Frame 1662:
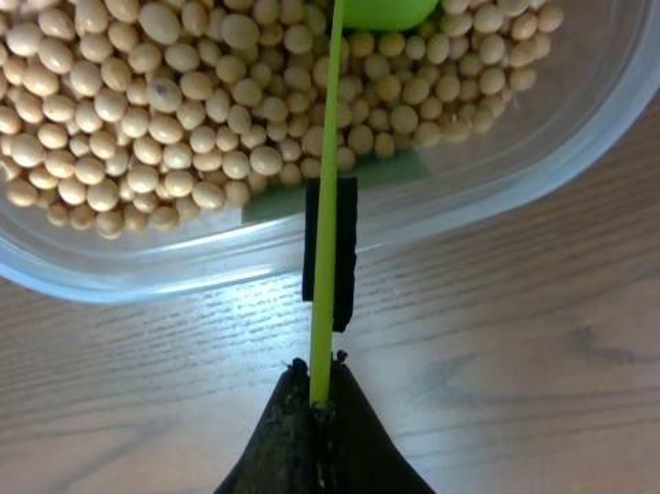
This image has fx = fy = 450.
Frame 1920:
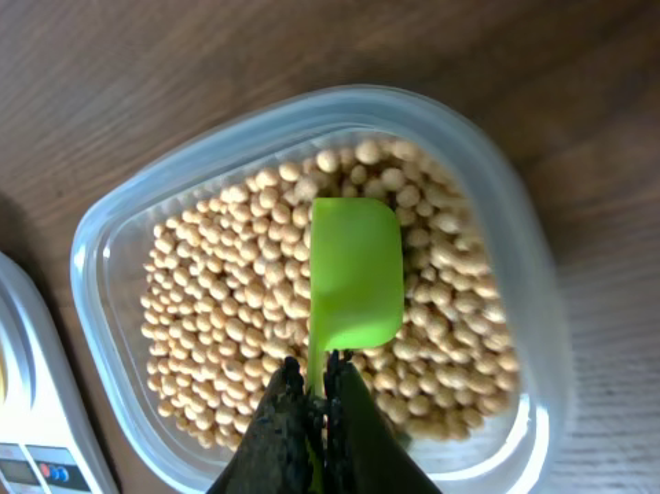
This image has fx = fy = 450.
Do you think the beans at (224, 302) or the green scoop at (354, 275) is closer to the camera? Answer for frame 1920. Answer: green scoop
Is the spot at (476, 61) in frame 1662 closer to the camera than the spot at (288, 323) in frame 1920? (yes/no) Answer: yes
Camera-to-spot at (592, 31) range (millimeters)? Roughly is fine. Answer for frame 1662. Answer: 96
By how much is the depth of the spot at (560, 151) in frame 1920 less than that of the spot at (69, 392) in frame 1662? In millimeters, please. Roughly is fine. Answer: 67
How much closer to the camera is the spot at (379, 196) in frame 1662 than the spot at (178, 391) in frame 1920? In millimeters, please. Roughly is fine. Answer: 66
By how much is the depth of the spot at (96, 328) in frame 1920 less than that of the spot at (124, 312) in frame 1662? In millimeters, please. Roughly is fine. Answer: 27
